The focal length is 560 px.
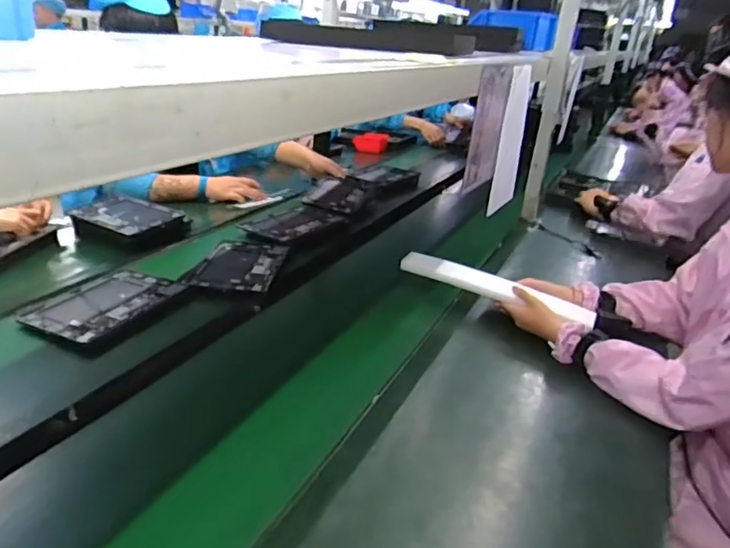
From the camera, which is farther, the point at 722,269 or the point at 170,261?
the point at 170,261

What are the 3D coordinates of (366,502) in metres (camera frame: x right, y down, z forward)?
(0.001, 0.263, 0.649)

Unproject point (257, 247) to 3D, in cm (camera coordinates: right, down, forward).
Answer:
(-25.1, -6.1, 129.8)

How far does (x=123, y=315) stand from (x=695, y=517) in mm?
1030

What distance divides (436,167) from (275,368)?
186.6 centimetres

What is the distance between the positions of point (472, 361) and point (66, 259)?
3.068ft

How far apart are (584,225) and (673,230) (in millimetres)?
307

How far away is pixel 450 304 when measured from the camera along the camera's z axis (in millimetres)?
1114

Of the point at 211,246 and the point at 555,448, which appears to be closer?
the point at 555,448

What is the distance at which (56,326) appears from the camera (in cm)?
91.4

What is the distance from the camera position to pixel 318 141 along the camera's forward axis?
1876mm

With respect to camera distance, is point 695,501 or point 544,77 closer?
point 695,501

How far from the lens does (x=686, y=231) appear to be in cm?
146.0

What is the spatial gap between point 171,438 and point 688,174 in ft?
4.58

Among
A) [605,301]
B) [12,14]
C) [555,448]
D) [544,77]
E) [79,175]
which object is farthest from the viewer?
[544,77]

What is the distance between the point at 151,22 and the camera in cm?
154.8

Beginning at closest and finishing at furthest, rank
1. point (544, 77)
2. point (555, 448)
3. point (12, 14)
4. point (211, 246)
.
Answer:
1. point (12, 14)
2. point (555, 448)
3. point (211, 246)
4. point (544, 77)

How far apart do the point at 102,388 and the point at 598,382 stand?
773mm

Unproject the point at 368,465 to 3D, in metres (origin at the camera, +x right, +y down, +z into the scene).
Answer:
(0.004, 0.237, 0.701)

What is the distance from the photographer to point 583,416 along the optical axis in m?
0.87

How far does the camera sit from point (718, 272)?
0.94 m

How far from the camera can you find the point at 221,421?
73.8 centimetres

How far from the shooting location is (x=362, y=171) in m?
2.01
